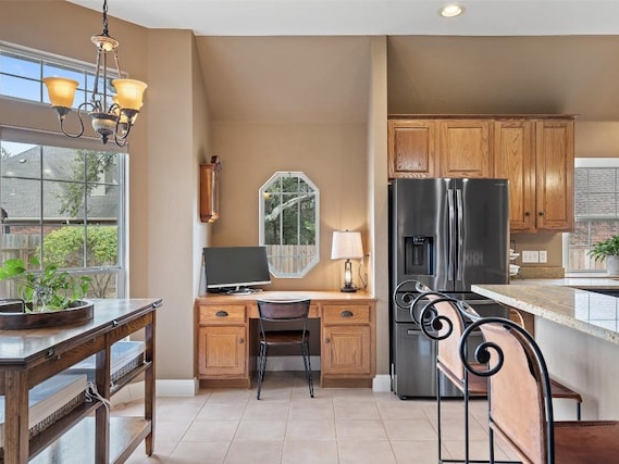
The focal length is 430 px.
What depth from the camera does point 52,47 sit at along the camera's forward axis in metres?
3.17

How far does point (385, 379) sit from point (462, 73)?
2912 mm

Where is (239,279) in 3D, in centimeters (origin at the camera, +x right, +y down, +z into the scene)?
(-66, 46, 413)

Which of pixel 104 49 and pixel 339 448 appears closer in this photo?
pixel 104 49

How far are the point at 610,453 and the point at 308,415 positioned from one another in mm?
2375

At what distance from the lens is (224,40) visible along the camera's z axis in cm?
381

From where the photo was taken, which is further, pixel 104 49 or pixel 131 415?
pixel 131 415

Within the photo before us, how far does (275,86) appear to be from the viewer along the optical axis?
4.14 meters

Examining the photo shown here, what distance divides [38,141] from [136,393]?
2.11 m

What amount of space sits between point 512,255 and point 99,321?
3.66 m

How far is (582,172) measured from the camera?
14.9 ft

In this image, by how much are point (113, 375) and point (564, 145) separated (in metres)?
4.05

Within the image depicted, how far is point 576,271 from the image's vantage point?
14.6 ft

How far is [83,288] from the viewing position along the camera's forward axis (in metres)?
2.11

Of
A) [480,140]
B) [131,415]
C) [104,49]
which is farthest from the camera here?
[480,140]

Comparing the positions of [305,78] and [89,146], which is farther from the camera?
[305,78]

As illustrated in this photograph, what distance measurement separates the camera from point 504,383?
1282mm

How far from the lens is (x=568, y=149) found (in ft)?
12.9

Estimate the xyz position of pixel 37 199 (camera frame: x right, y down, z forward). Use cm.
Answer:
(-195, -23, 314)

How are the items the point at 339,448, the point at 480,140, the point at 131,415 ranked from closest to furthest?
1. the point at 339,448
2. the point at 131,415
3. the point at 480,140

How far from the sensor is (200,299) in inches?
150

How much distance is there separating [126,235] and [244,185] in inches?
52.2

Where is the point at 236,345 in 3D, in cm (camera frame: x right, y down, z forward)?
(-64, 99, 380)
